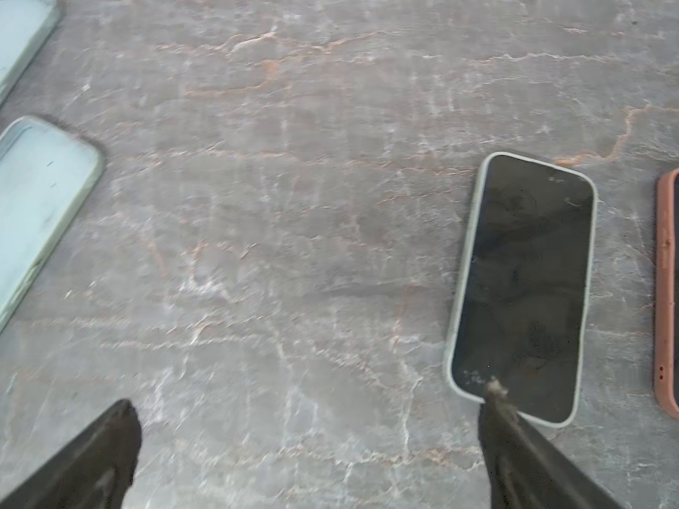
Suppose the left side of the image were blacked out. Would the part of the salmon-pink case seen at 663,215 be hidden? Return JSON.
Answer: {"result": "no"}
If you push the phone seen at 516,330 sideways from its left side, as seen from the camera, does it move toward the gripper or away from the gripper? Return JSON.
Answer: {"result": "away from the gripper"}
To push the phone away from the gripper, which side of it should your hand go on, right or left, as seen from the camera? Return JSON.
Answer: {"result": "left"}
